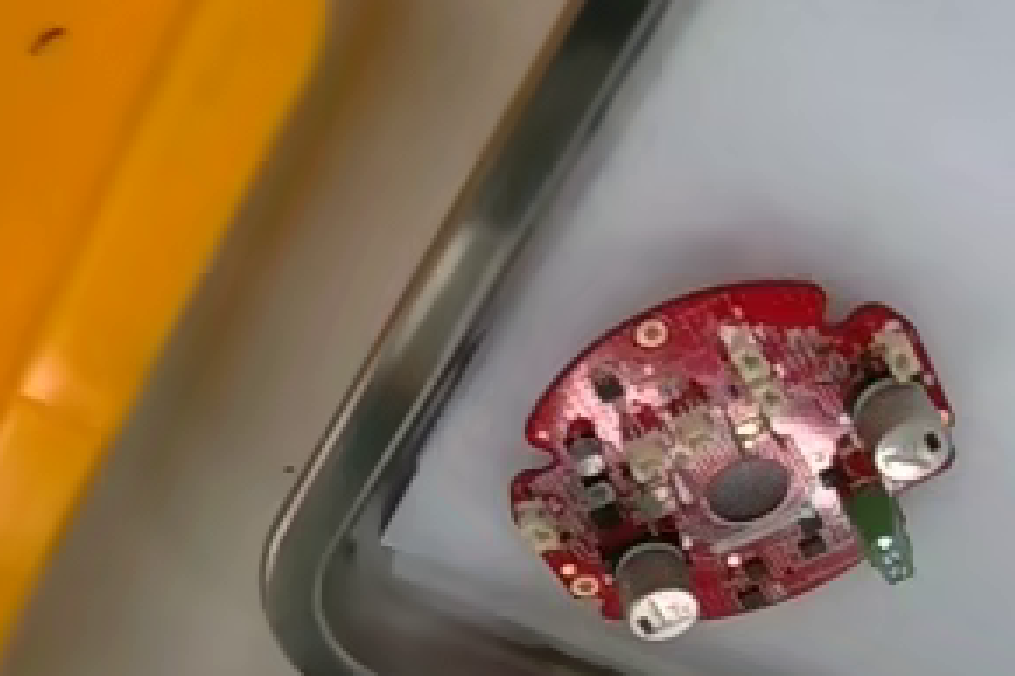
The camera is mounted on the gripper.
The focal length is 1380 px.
For a two-finger grasp, how wide is the board @ [722, 457]?
A: 9.3 centimeters B: 5.6 centimeters C: 3.3 centimeters
A
